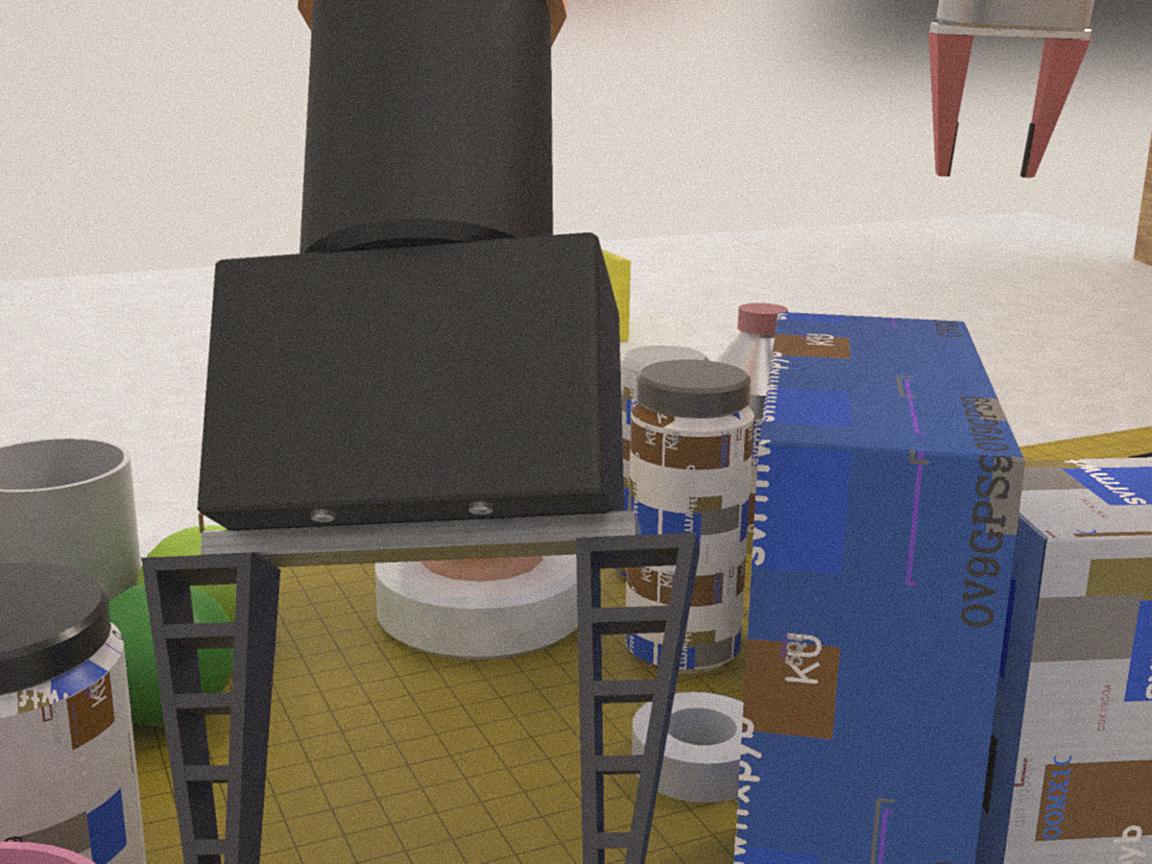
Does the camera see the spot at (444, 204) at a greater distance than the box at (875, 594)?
nope
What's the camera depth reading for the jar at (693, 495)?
approximately 636 millimetres
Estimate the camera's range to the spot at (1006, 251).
approximately 5523 millimetres
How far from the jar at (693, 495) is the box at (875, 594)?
approximately 289 millimetres
